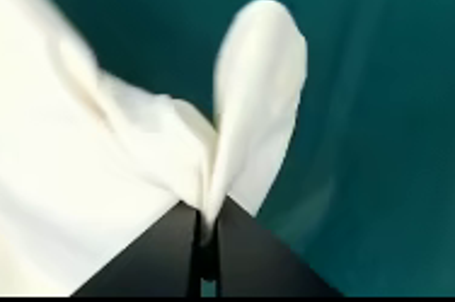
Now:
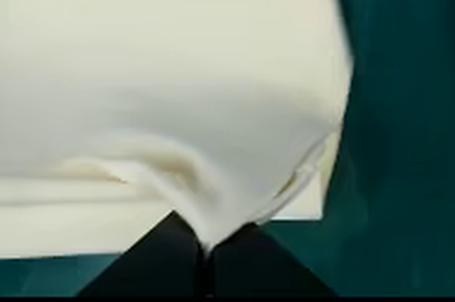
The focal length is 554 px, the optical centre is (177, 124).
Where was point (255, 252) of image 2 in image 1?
on the gripper
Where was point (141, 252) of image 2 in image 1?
on the gripper
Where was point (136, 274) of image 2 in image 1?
on the gripper
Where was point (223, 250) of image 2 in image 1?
on the gripper
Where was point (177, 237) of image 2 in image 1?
on the gripper
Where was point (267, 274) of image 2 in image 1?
on the gripper
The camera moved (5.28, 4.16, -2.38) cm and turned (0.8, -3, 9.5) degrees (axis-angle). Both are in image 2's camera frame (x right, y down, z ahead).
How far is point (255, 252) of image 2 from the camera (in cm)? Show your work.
Same point in image 1: it moves with the camera, so can't triangulate
Estimated depth ≈ 12.1 cm
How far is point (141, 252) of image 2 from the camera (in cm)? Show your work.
Same point in image 1: it moves with the camera, so can't triangulate
Estimated depth ≈ 12.2 cm
